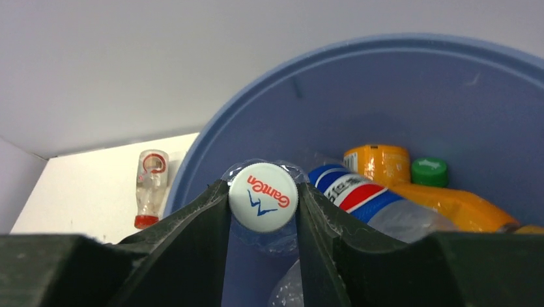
How far off is the surface at (x=36, y=102) from whoever took this picture?

22.7 inches.

From this vantage point, how far off is the surface at (x=200, y=177)?

7.9 inches.

how far away is the surface at (x=520, y=17) from the camera in this shot

14.7 inches.

Depth estimate for the surface at (x=216, y=265), please.

4.0 inches.

What's the z-distance of the surface at (x=128, y=64) from the camera?

19.0 inches.

